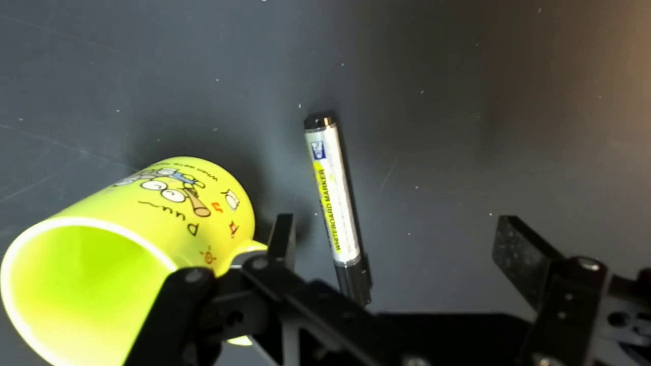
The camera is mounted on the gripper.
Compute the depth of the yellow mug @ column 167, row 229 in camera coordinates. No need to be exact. 17 centimeters
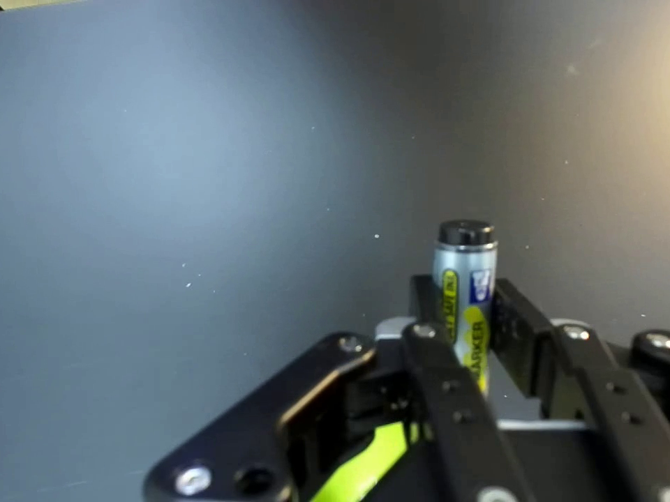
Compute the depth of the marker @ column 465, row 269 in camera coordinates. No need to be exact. 15 centimeters
